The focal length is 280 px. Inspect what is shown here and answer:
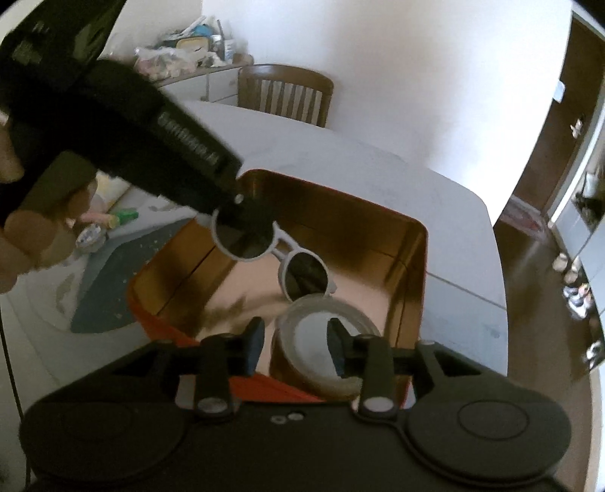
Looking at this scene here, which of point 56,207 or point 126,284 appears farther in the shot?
point 126,284

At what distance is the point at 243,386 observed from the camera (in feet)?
0.51

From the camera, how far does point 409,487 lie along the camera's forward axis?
0.03 metres

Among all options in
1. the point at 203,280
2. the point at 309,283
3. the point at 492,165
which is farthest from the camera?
the point at 492,165

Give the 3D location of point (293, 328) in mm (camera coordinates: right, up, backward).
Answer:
(-2, -45, -180)

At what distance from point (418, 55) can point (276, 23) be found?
0.62 m

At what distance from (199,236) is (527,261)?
7.145 ft

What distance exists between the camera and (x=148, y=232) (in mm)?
284

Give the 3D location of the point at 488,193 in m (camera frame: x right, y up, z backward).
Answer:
(0.828, 0.284, -0.985)

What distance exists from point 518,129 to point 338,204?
1061 millimetres

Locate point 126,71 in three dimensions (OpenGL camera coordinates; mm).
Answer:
(-56, 62, -65)

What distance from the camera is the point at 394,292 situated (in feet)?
0.84

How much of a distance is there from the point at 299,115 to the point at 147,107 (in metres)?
1.19

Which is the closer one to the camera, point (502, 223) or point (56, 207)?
point (56, 207)

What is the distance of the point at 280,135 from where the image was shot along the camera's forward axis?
1.598 ft

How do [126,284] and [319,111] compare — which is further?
[319,111]

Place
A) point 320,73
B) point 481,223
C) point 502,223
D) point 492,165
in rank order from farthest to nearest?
point 502,223
point 320,73
point 492,165
point 481,223

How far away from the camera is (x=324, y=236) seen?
0.29 meters

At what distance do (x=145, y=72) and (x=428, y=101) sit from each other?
1.04 meters

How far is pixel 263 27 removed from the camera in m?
0.94

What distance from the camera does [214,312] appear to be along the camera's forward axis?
0.745ft

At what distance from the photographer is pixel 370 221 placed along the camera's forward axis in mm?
261

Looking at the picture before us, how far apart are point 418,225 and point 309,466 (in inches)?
9.22
